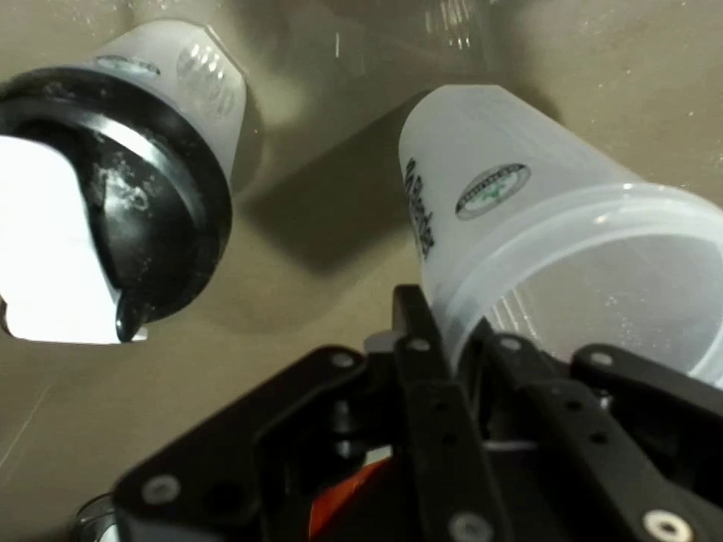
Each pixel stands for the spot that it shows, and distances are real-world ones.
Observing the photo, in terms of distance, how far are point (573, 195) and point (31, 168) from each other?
0.454ft

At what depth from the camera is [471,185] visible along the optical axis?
166 millimetres

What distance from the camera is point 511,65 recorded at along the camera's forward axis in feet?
0.971

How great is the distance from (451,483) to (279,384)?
0.046 metres

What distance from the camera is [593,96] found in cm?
30.8

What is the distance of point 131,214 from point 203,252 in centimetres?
2.9

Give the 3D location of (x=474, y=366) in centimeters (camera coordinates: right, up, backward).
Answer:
(2.9, -2.5, -14.3)

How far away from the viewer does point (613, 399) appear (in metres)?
0.119

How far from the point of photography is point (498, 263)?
137 millimetres

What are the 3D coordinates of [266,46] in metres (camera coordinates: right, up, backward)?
(-0.050, 0.117, -0.285)

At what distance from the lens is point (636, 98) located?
0.310m

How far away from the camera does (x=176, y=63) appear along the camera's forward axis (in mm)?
223

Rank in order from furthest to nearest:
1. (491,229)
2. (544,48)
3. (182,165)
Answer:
(544,48) > (182,165) > (491,229)

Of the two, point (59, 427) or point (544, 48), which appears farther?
point (59, 427)

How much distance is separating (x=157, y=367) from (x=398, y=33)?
30.5cm

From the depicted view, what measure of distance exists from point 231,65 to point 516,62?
149 mm

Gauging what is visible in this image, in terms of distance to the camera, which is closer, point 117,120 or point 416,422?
point 416,422

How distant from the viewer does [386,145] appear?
1.055 feet

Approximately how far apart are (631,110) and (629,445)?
273 millimetres

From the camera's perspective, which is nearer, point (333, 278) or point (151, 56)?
point (151, 56)

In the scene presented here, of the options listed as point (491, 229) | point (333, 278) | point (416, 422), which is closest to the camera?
point (416, 422)

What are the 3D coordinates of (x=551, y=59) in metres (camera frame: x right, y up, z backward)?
(0.099, 0.111, -0.295)

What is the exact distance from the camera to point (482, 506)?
73 millimetres
